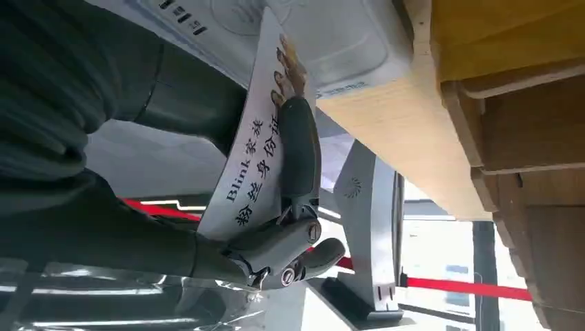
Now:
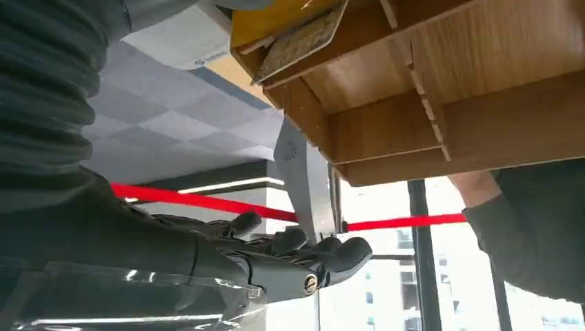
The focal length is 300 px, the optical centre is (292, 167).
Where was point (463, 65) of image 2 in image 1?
out of view
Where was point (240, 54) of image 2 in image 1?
[464, 94]
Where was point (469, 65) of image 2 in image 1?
out of view
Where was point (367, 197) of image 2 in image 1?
[423, 240]
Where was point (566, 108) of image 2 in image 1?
out of view
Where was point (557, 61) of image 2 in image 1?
out of view
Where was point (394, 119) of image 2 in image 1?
out of view
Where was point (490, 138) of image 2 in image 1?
out of view
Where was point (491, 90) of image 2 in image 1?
out of view
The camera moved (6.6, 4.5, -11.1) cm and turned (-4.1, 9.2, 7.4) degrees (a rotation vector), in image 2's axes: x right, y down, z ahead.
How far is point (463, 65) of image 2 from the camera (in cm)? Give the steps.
Same point in image 1: out of view, so can't triangulate
Depth by eye ≈ 22.0 cm
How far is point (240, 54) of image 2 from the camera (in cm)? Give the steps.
Same point in image 1: (464, 94)
Lens distortion: small
Corrected for the turn = (464, 94) rotated by (4.1, -9.2, -7.4) degrees = (397, 59)
Shift in x = 397 - 240 = 157 px
Pixels from centre = 397 - 292 = 105 px
Depth = (focal length * move right - pixels from centre * move ahead) / shift = (300 * 6.6 - 105 * (-11.1)) / 157 = (1980 - (-1165.5)) / 157 = 3145.5 / 157 = 20.0 cm
